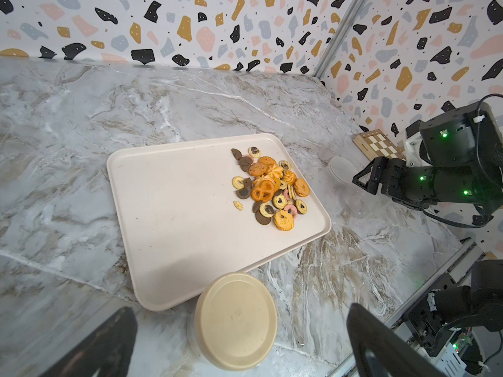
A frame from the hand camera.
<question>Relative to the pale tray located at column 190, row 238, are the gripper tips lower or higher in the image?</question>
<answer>The gripper tips are lower in the image.</answer>
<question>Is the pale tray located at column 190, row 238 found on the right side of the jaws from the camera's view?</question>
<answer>no</answer>
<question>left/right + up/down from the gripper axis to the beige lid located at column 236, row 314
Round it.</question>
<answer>The gripper should go 1 cm to the left and 10 cm down.</answer>
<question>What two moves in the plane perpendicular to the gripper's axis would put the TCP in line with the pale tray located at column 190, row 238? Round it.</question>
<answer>Aligning the claw with the pale tray located at column 190, row 238 in the tool frame takes 8 cm to the left and 12 cm down.</answer>
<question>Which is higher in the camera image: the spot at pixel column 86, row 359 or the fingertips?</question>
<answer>The fingertips are higher in the camera image.</answer>
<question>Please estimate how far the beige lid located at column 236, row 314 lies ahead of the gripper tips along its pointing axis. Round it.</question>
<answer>Around 7 cm to go.</answer>
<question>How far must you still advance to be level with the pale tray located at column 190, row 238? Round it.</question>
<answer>I'd say 21 cm.</answer>
